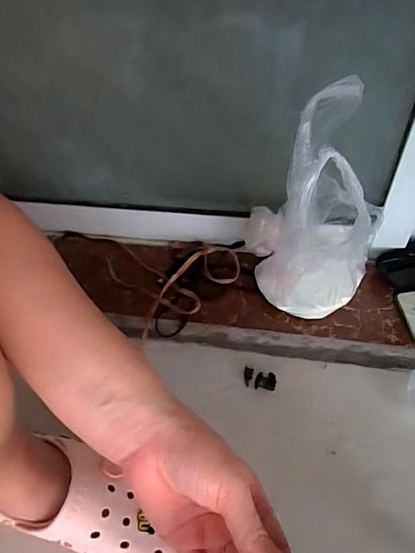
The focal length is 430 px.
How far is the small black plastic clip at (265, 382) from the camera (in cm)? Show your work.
Edge pixels: (254, 381), (276, 381)
Actual size ≈ 2.7 cm
Size in the image = 276 − 254 = 22 px
Distance from the camera = focal length × actual size ÷ size in the image = 430 × 2.7 ÷ 22 = 52.8 cm
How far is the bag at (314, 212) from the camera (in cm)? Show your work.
Edge pixels: (359, 77), (285, 313)
Actual size ≈ 26.9 cm
Size in the image = √((359 − 285)² + (313 − 77)²) = 247 px
Distance from the camera = focal length × actual size ÷ size in the image = 430 × 26.9 ÷ 247 = 46.8 cm
